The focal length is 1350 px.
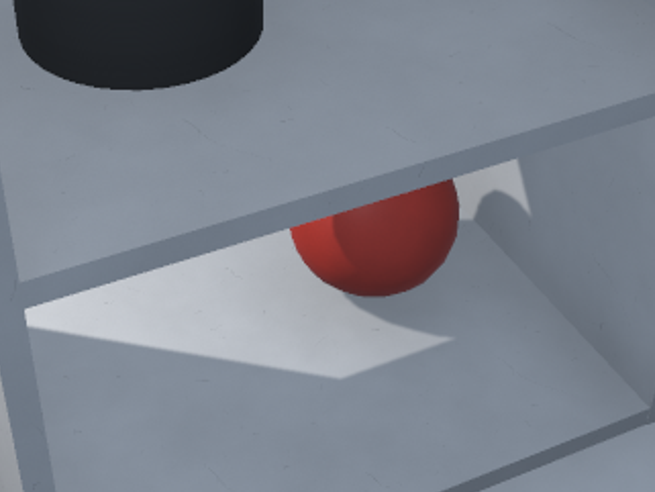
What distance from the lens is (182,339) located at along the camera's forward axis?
627 millimetres

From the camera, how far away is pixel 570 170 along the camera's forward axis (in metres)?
0.604

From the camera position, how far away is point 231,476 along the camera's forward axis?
565 mm

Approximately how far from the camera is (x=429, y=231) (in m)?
0.611

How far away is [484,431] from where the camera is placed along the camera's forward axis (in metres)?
0.587

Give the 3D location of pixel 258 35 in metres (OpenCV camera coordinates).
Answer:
(-0.025, -0.076, 0.494)

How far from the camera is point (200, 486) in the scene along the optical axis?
56.0cm

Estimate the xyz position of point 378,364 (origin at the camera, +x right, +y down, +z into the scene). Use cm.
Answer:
(2.3, 5.4, 61.7)

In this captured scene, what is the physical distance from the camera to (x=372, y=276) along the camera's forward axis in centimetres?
61.5

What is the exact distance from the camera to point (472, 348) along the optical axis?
2.057ft

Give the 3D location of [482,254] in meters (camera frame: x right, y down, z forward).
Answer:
(0.077, 0.004, 0.679)

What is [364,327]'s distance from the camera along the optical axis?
636 mm
